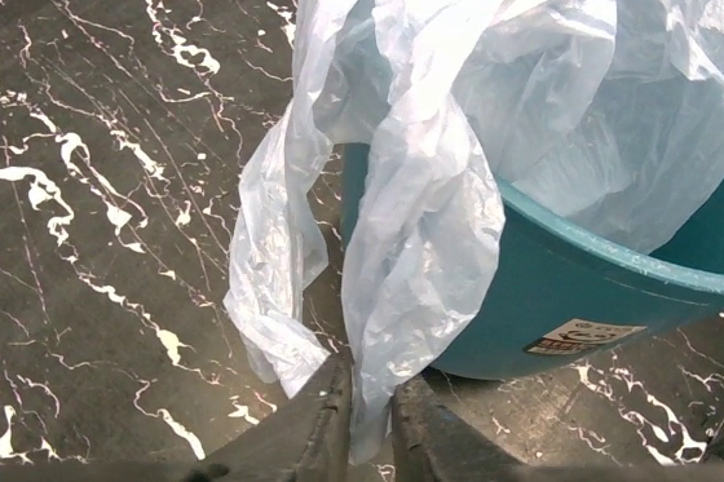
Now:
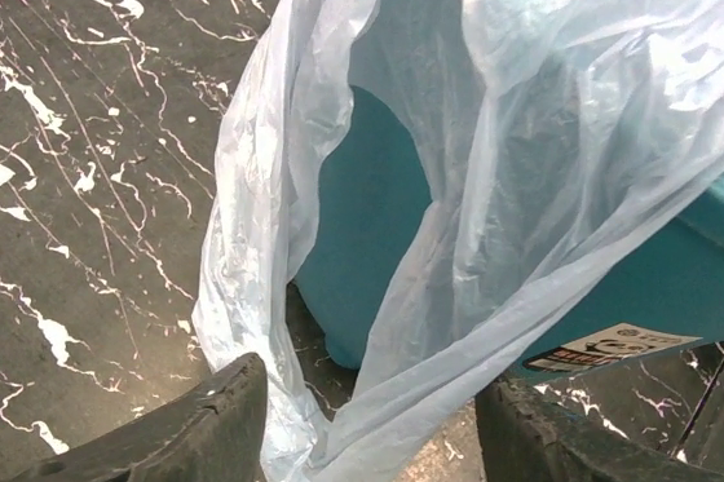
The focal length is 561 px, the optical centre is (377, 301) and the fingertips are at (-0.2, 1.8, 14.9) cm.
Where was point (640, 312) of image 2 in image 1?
[578, 311]
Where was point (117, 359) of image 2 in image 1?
[216, 358]
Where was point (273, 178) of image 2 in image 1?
[280, 215]
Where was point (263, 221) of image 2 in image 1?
[274, 250]
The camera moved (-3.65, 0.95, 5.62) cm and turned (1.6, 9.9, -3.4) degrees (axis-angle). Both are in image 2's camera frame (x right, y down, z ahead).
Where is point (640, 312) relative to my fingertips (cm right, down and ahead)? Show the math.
Same point in image 1: (578, 311)
Lens distortion: small
Without the rotation = (578, 311) rotated by (-1.6, -9.9, 3.4) degrees = (473, 335)
Shift in x = 473 - 640 = -167 px
Pixels from centre = 473 - 377 = 96 px
Depth = (focal length × move right - pixels from centre × move ahead) / shift = (561 × (-3.65) - 96 × 5.62) / (-167) = (-2047.65 - 539.52) / (-167) = -2587.17 / (-167) = 15.5 cm
Right of the camera = (x - centre x) × depth / focal length = (640 - 377) × 15.5 / 561 = 7.3 cm
Down from the camera = (y - centre y) × depth / focal length = (312 - 301) × 15.5 / 561 = 0.3 cm
Offset = (right, down, depth) - fingertips = (7.3, 0.3, 15.5) - (-0.2, 1.8, 14.9) = (7.5, -1.5, 0.6) cm
Between the fingers? no
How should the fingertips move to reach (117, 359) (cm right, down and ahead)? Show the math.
Same point in image 1: (216, 358)
Lens distortion: small, but the point shifts too little to triangulate reliably
Depth ≈ 31.5 cm
Right of the camera ≈ -14.8 cm
Down from the camera ≈ 3.3 cm
Offset = (right, down, depth) - fingertips = (-14.8, 3.3, 31.5) - (-0.2, 1.8, 14.9) = (-14.6, 1.5, 16.6) cm
Between the fingers? no
